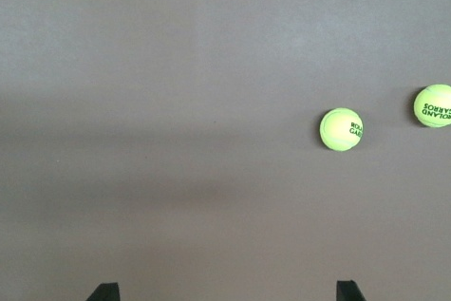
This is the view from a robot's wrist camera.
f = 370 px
gripper to the yellow-green tennis ball at 342,123: go left or go right? Answer: Right
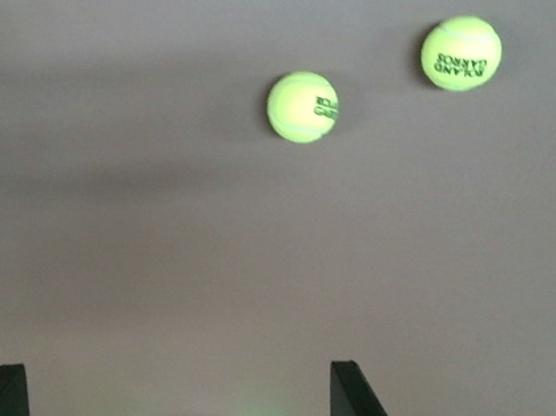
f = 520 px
gripper to the yellow-green tennis ball at 463,49: go left or go right? Answer: Right
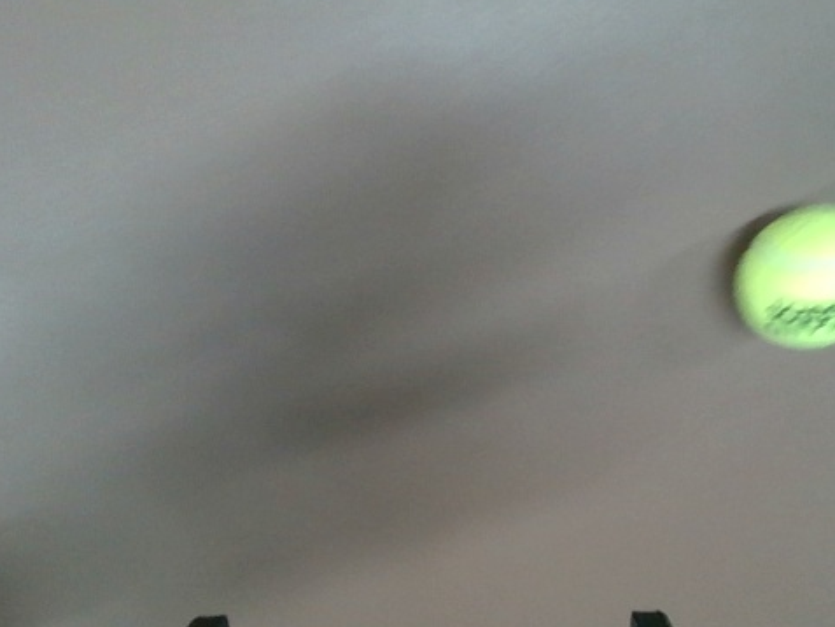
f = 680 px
gripper to the yellow-green tennis ball: go left or go right? Answer: Right
